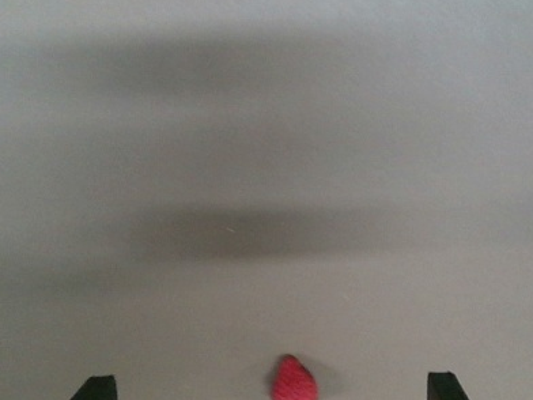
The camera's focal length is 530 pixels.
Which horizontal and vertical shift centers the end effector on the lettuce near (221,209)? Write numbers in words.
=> not in this picture
